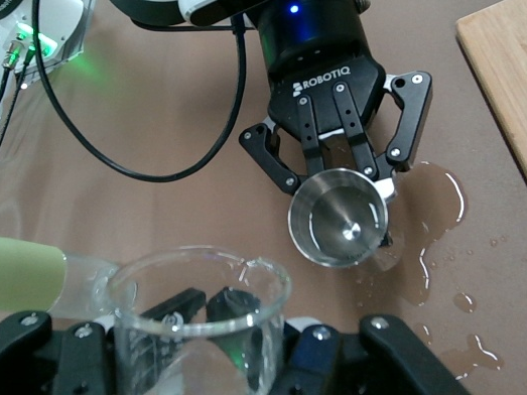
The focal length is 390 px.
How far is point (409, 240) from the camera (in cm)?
32.7
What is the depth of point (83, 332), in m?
0.105
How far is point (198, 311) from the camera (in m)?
0.128
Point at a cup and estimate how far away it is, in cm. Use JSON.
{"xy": [340, 219], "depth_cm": 21.2}
